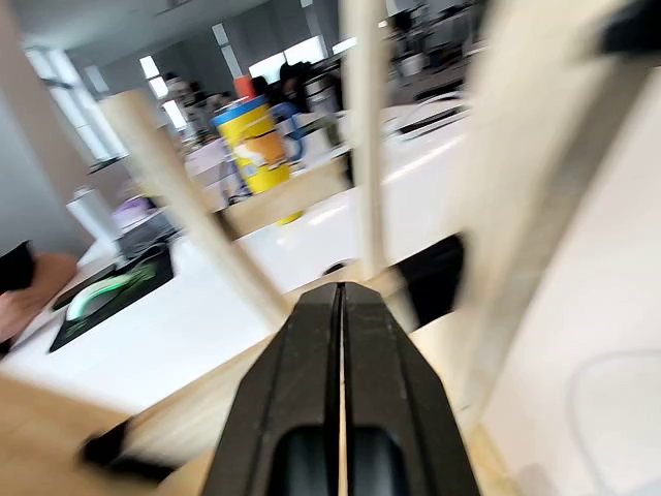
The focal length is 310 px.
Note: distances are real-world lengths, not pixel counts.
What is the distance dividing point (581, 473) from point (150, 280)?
70.4 cm

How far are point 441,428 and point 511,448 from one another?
0.530ft

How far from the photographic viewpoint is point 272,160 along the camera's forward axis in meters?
0.546

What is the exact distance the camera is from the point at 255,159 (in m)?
0.537

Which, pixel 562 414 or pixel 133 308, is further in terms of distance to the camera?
pixel 133 308

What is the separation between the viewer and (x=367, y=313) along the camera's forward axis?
0.075 meters

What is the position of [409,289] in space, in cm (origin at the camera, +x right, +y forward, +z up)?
(2.6, 11.2, -0.7)

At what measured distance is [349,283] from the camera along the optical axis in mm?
93

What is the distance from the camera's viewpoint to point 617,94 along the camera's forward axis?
0.251ft

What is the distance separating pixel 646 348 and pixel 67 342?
0.760 meters

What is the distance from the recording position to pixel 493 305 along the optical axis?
10.5cm

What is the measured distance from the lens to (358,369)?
62 mm

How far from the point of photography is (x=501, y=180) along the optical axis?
10.1cm

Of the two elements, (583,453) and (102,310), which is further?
(102,310)

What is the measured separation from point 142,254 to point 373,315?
0.879m

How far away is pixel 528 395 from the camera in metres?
0.192

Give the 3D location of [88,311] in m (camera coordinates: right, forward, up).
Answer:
(-0.489, 0.616, -0.080)

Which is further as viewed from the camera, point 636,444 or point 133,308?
point 133,308

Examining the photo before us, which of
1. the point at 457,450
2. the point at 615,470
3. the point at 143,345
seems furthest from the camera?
the point at 143,345

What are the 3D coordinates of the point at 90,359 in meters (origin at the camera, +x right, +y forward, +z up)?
(-0.368, 0.466, -0.131)

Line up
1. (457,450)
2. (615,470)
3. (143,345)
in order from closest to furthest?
1. (457,450)
2. (615,470)
3. (143,345)

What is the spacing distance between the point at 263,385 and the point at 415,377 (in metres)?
0.030

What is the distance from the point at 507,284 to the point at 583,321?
16.5 centimetres
